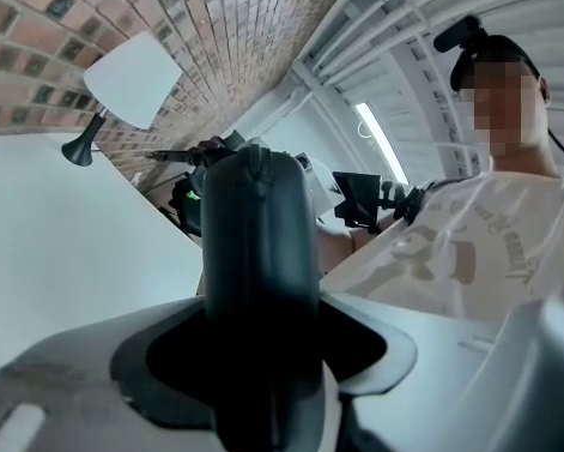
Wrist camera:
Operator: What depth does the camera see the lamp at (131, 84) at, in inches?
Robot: Depth: 9.0 in.
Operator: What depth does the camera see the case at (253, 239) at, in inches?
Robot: Depth: 3.1 in.
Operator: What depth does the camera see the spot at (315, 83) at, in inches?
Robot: Depth: 82.2 in.
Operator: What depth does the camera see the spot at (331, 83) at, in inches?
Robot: Depth: 78.1 in.
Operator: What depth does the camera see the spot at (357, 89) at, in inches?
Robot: Depth: 82.8 in.
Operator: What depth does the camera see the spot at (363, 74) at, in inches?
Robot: Depth: 70.8 in.
